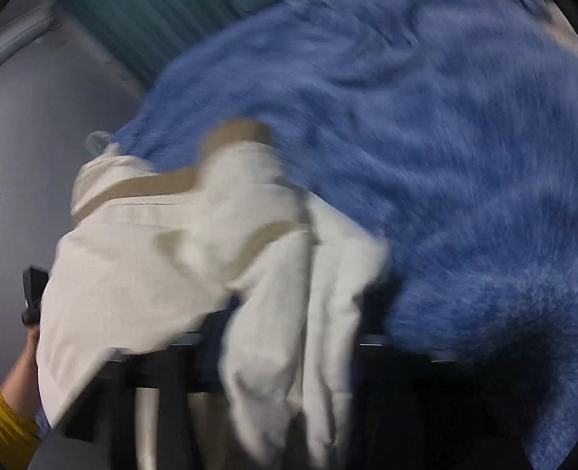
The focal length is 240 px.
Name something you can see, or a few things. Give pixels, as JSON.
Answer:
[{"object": "waistband", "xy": [145, 185]}]

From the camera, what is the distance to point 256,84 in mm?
264

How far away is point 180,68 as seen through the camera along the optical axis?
19.70 inches

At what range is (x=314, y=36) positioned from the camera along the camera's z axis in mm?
298

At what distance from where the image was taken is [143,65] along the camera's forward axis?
59.17 inches

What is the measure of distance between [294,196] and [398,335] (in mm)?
83

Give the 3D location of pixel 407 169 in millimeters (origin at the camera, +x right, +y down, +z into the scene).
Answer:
(73, -40, 131)

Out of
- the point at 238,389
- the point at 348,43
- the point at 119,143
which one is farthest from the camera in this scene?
the point at 119,143

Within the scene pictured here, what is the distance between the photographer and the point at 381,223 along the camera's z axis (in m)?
0.126

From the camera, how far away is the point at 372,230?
12.6 cm

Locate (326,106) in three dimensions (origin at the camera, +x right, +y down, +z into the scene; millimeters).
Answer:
(34, -113, 190)

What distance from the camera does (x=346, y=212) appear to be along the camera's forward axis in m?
0.140

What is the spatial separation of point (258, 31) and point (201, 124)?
28.6cm

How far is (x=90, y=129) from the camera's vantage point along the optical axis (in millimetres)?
1358

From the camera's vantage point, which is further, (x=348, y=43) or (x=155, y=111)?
(x=155, y=111)

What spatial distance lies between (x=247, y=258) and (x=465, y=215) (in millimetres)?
112

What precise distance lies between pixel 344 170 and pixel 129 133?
34.09 inches

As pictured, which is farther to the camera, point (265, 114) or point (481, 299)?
point (265, 114)
